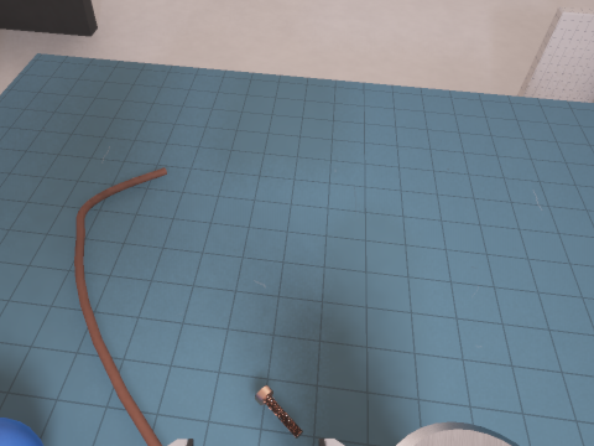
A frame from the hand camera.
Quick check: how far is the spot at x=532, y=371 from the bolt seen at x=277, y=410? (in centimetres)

17.0 cm

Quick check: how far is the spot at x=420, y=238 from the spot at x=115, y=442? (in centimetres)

26.5 cm

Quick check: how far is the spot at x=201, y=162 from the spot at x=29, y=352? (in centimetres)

21.4 cm

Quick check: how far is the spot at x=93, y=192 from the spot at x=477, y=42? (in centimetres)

227.0 cm

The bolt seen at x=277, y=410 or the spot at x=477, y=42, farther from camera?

the spot at x=477, y=42

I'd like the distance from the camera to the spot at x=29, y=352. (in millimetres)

306 mm

